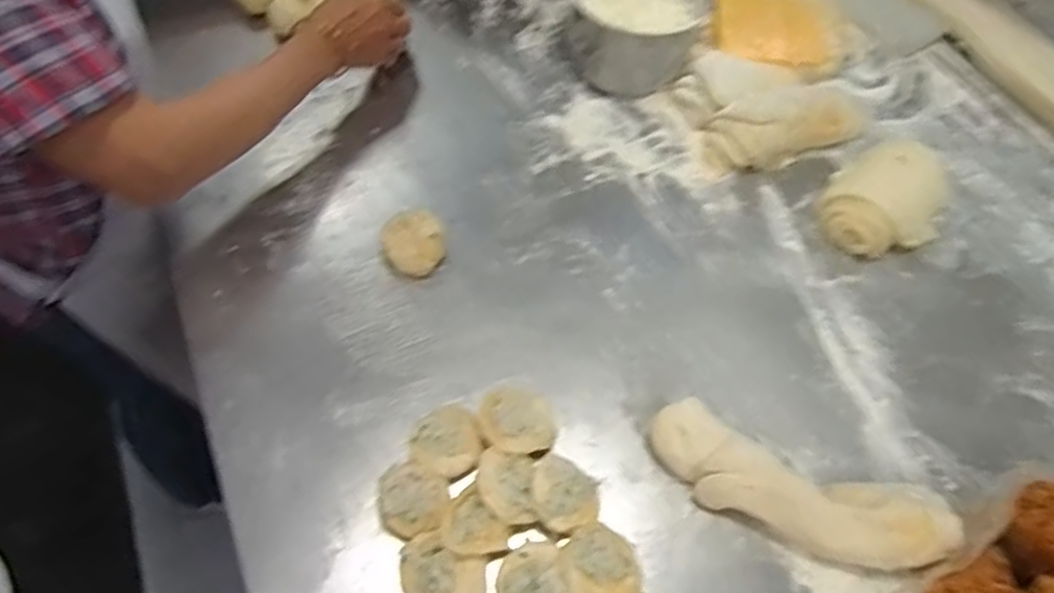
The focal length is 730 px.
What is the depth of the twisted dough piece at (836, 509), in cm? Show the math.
Endpoints: (648, 428), (957, 549)
Physical span ≈ 25.3 cm
Span in pixels = √((957 - 648)² + (549 - 428)²) = 332 px
Depth = focal length × physical span / span in pixels = 730 × 25.3 / 332 = 55.6 cm
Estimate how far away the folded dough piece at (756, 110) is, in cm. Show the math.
Endpoints: (673, 84), (859, 134)
Physical span ≈ 20.7 cm
Span in pixels = √((859 - 673)² + (134 - 84)²) = 193 px
Depth = focal length × physical span / span in pixels = 730 × 20.7 / 193 = 78.3 cm
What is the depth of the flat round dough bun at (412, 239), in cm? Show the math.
Endpoints: (414, 209), (414, 278)
Physical span ≈ 6.4 cm
Span in pixels = 278 - 209 = 69 px
Depth = focal length × physical span / span in pixels = 730 × 6.4 / 69 = 67.7 cm
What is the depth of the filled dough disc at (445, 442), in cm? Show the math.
Endpoints: (415, 423), (476, 463)
Physical span ≈ 5.7 cm
Span in pixels = √((476 - 415)² + (463 - 423)²) = 73 px
Depth = focal length × physical span / span in pixels = 730 × 5.7 / 73 = 57.0 cm
